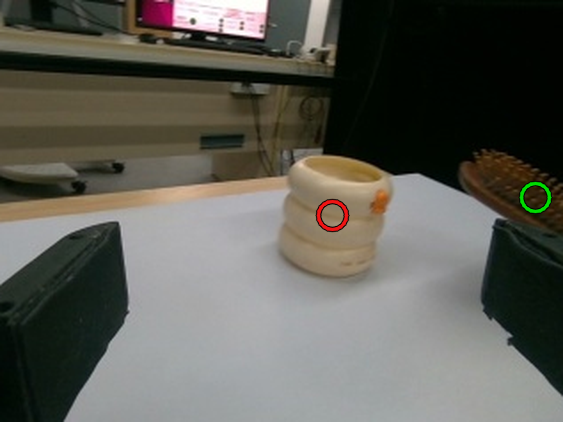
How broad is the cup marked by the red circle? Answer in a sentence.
From the image, the width of the cup marked by the red circle is estimated at 0.096 m.
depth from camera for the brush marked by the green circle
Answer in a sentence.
Along the camera's viewing axis, the brush marked by the green circle is 0.317 m out.
